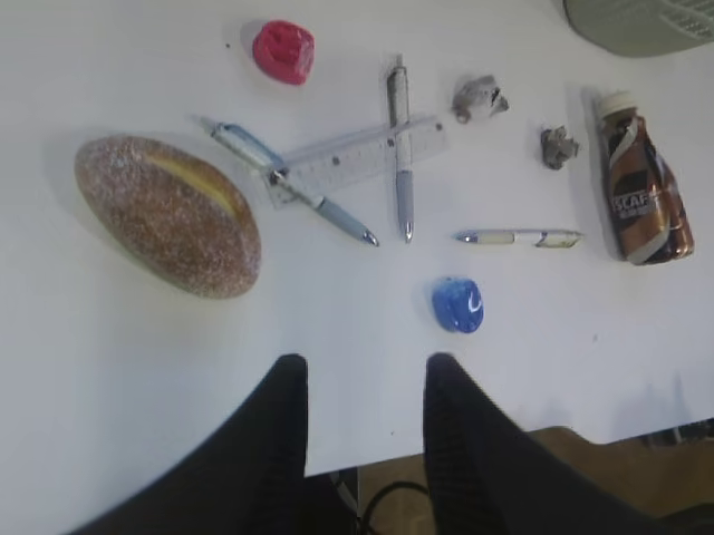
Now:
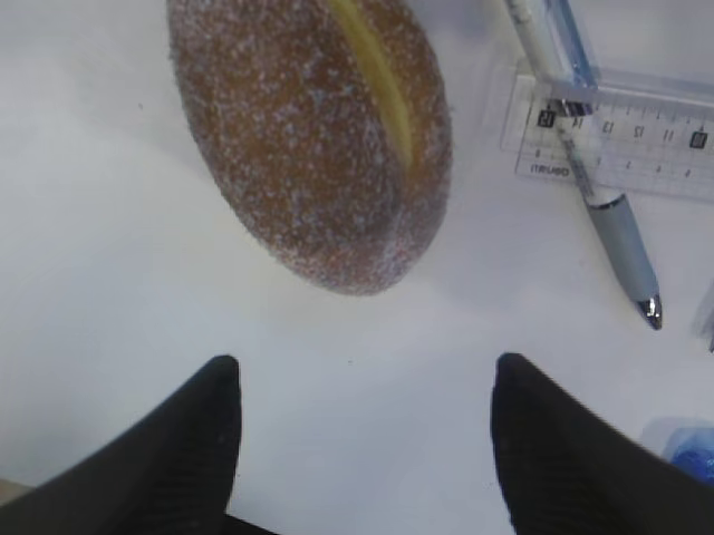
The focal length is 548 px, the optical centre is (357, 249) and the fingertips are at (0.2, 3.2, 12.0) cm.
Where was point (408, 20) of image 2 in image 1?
[202, 161]
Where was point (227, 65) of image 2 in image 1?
[145, 206]
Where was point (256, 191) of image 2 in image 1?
[182, 248]
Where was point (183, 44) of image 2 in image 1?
[119, 209]
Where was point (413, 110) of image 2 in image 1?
[224, 191]
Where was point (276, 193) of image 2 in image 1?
[192, 244]
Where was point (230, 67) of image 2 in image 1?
[147, 206]
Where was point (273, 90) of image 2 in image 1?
[170, 205]
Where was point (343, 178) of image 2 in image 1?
[214, 226]
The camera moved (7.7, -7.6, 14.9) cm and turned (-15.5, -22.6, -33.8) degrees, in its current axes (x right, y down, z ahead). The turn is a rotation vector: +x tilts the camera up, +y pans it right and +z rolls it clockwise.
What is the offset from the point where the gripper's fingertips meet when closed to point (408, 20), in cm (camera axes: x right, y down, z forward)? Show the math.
Match in image 1: (202, 161)
Lens distortion: small
Without the rotation = (202, 161) rotated by (15.5, 22.6, 33.8) degrees = (535, -8)
Disparity in x = 535 - 408 = 127 px
Pixels from centre = 535 - 357 = 178 px
Depth = (focal length · move right - pixels from centre · move ahead) / disparity = (548 · 7.7 - 178 · 14.9) / 127 = (4219.6 - 2652.2) / 127 = 1567.4 / 127 = 12.3 cm
Right of the camera = (x - centre x) · depth / focal length = (408 - 357) · 12.3 / 548 = 1.1 cm
Down from the camera = (y - centre y) · depth / focal length = (20 - 249) · 12.3 / 548 = -5.1 cm
From the fingertips = (right, down, depth) - fingertips = (1.1, -5.1, 12.3) - (0.2, 3.2, 12.0) = (0.9, -8.3, 0.3) cm
Is that point where the fingertips would close? no
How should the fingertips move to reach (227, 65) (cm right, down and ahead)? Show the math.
Match in image 1: (145, 206)
Lens distortion: small
Without the rotation = (145, 206) rotated by (15.5, 22.6, 33.8) degrees = (457, 10)
Disparity in x = 457 - 227 = 230 px
Pixels from centre = 457 - 357 = 100 px
Depth = (focal length · move right - pixels from centre · move ahead) / disparity = (548 · 7.7 - 100 · 14.9) / 230 = (4219.6 - 1490) / 230 = 2729.6 / 230 = 11.9 cm
Right of the camera = (x - centre x) · depth / focal length = (227 - 357) · 11.9 / 548 = -2.8 cm
Down from the camera = (y - centre y) · depth / focal length = (65 - 249) · 11.9 / 548 = -4.0 cm
From the fingertips = (right, down, depth) - fingertips = (-2.8, -4.0, 11.9) - (0.2, 3.2, 12.0) = (-3.0, -7.2, -0.1) cm
Is that point where the fingertips would close? no
